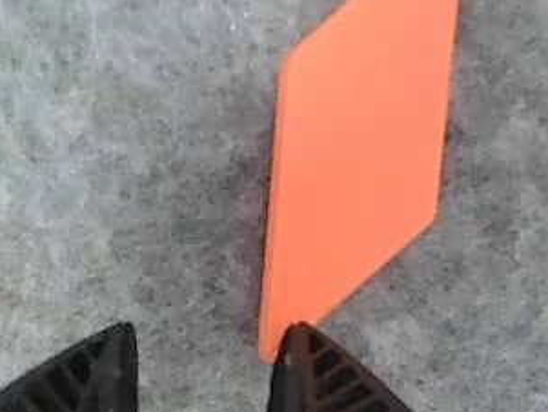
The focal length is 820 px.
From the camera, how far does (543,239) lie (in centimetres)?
14.3

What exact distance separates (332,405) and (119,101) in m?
0.06

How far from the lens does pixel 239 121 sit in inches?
5.26

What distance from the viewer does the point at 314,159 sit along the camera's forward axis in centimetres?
12.9

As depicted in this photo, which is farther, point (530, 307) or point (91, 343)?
point (530, 307)

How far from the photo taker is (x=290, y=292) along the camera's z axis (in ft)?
0.43

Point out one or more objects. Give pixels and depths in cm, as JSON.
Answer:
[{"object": "orange parallelogram", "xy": [365, 137], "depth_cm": 13.0}]

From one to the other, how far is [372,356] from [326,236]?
0.081ft

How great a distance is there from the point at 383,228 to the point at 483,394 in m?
0.04

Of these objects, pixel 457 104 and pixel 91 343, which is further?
pixel 457 104

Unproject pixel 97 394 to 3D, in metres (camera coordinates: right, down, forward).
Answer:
(-0.024, 0.026, 0.110)

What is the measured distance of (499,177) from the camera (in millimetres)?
141

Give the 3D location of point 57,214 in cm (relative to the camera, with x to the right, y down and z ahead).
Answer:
(-3.5, 0.1, 13.1)

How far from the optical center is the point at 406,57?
0.13 meters

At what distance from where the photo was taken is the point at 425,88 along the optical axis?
0.427ft

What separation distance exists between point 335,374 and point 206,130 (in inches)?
1.75

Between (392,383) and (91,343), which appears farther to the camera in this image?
(392,383)

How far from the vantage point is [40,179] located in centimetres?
13.0
